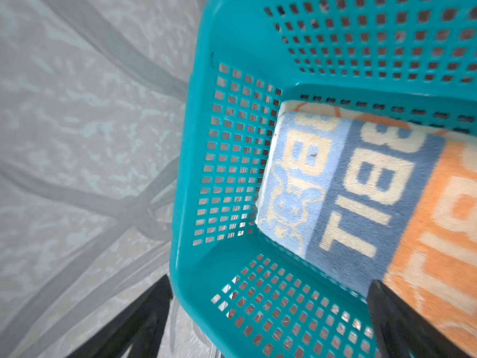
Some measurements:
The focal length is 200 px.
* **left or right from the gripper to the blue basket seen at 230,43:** Left
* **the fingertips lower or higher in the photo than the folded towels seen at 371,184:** Lower
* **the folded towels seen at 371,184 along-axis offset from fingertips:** 7.9 cm
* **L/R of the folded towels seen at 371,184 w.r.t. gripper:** Right
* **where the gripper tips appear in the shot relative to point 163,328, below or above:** Above
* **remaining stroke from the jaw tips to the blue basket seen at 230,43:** 13.6 cm
